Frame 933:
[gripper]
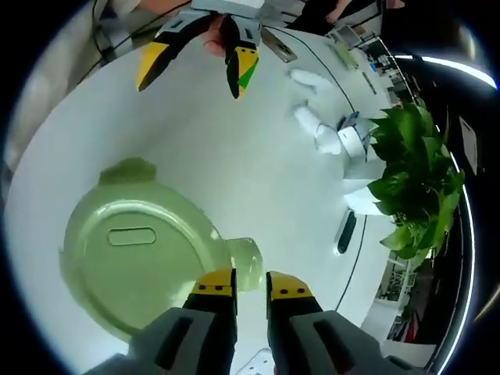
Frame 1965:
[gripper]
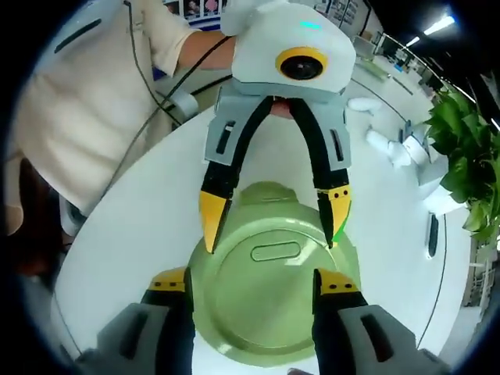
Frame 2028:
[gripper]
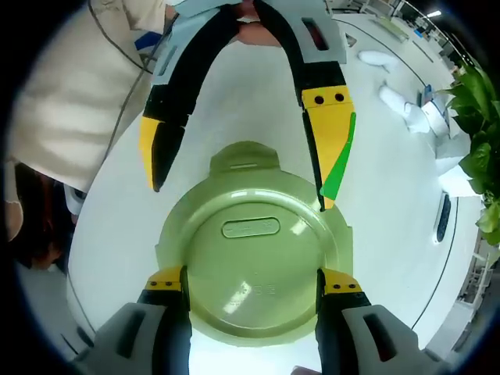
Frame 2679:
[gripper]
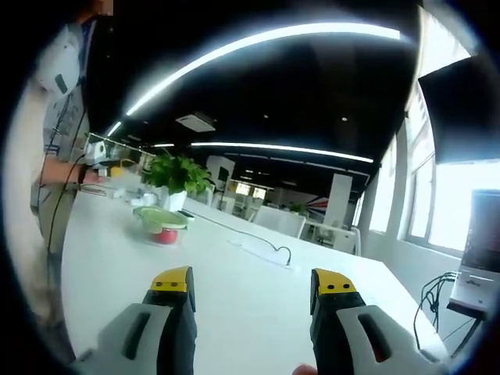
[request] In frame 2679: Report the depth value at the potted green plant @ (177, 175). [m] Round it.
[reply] 0.74 m
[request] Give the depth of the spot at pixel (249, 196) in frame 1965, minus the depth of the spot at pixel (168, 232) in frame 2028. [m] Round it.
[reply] 0.04 m
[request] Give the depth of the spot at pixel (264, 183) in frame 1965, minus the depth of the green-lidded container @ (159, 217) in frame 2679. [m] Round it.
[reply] -0.24 m
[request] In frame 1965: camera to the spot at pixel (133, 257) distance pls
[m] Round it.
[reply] 0.18 m
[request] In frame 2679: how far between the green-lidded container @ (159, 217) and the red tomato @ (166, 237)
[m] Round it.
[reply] 0.08 m
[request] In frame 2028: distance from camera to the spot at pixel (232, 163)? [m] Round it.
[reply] 0.13 m
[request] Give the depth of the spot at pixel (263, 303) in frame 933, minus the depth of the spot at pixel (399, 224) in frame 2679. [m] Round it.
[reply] -1.18 m
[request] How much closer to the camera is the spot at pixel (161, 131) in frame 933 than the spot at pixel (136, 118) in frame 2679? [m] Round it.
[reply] 3.91 m
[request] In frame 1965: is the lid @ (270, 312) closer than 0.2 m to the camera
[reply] yes
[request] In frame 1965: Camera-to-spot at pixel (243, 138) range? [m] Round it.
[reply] 0.12 m
